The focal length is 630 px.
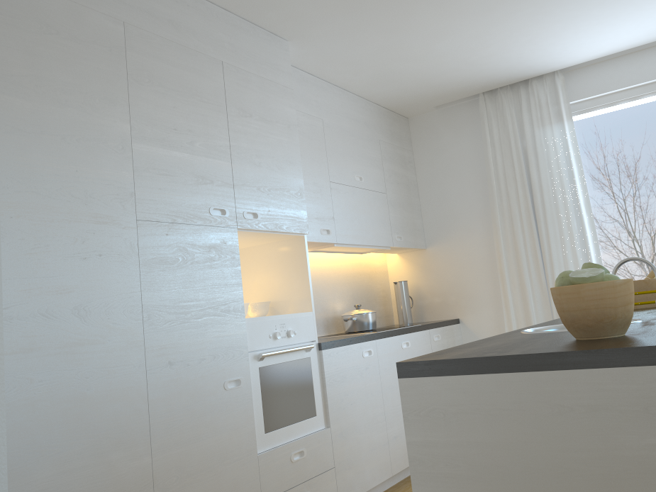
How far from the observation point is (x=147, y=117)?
2637mm

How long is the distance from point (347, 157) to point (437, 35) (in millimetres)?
1061

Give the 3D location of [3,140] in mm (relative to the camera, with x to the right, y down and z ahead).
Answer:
(-1086, -355, 2089)

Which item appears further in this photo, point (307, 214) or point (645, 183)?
point (645, 183)

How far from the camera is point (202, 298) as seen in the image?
2751 mm

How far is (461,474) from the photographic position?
151cm

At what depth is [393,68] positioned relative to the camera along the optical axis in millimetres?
4240

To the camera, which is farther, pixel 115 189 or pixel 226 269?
pixel 226 269

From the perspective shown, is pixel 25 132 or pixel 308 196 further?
pixel 308 196

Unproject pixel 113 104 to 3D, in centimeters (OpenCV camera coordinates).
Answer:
(-86, -57, 249)

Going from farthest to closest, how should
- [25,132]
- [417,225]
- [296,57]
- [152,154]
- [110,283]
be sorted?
[417,225] → [296,57] → [152,154] → [110,283] → [25,132]

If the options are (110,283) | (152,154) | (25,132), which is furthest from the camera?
(152,154)

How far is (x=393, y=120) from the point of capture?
203 inches

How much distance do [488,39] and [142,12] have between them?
2226 millimetres

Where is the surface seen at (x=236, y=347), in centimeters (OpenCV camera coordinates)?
(-42, 46, 288)

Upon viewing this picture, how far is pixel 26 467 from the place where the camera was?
2009 mm

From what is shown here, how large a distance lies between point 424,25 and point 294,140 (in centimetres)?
103

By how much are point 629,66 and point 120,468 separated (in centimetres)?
419

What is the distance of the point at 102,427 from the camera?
225 cm

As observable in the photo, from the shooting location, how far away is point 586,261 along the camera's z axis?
14.9ft

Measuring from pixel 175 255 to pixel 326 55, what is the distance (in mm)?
1872

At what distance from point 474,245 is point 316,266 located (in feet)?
4.46

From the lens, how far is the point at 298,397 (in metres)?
3.24
